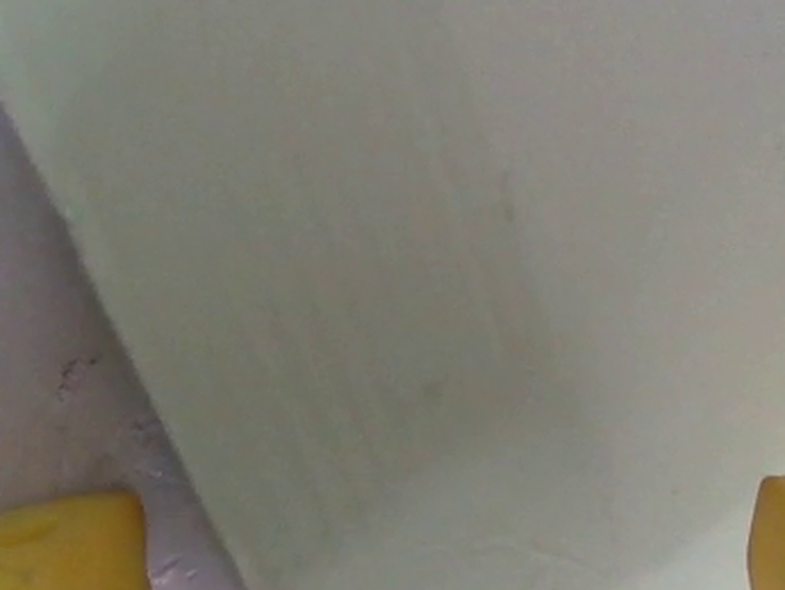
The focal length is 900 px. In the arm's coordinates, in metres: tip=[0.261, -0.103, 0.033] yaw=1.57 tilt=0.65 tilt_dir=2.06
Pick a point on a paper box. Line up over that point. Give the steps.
Paper box: pixel (522, 51)
Going straight down, the gripper lands at: (378, 474)
Offset right in the image ≈ 0.019 m
Offset up in the image ≈ 0.048 m
Image right, in the arm's axes = (cos(yaw), sin(yaw)) = (cos(1.57), sin(1.57)) = (0.001, 1.000)
Image up, in the arm's axes = (-sin(yaw), cos(yaw)) = (-1.000, 0.001)
Move = offset right · image right + offset up · image up = 0.019 · (0.001, 1.000) + 0.048 · (-1.000, 0.001) = (-0.048, 0.019) m
New position = tip + move = (0.261, -0.103) + (-0.048, 0.019) = (0.213, -0.084) m
Distance to move = √((-0.048)² + 0.019²) = 0.052 m
Lined up before the move (within 0.02 m)? 0.052 ≥ 0.02, so no
